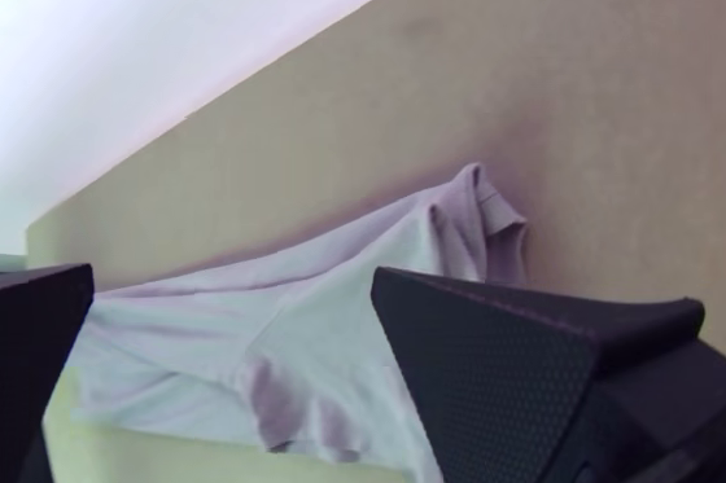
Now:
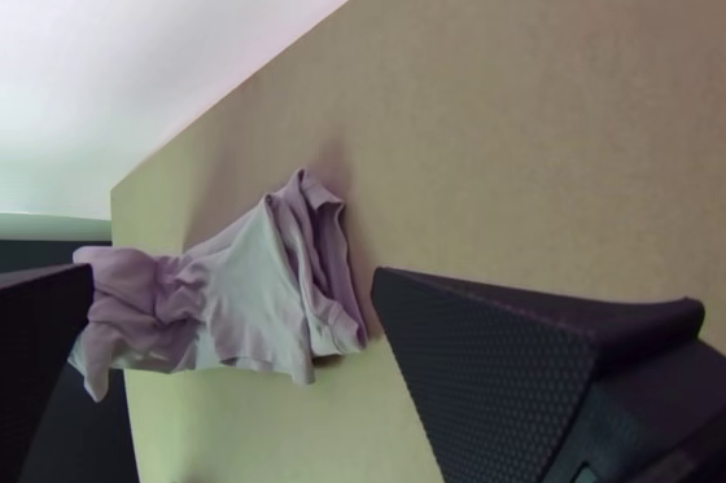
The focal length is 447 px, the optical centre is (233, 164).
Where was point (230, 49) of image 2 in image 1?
[148, 101]
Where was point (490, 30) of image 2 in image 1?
[432, 108]
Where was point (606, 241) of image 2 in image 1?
hidden
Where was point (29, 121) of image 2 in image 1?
out of view
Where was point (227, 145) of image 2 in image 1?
[143, 201]
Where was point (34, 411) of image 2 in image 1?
on the gripper
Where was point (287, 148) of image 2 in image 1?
[204, 213]
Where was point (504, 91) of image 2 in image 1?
[443, 176]
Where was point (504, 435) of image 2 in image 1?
on the gripper
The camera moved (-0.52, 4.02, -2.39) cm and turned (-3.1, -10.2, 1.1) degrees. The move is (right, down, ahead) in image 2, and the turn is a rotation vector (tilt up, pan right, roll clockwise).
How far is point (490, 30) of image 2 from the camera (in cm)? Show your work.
In image 1: (432, 108)
Lens distortion: too large to triangulate
Estimated depth ≈ 26.1 cm
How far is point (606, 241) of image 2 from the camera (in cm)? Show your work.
In image 1: hidden, so can't triangulate
Estimated depth ≈ 18.7 cm
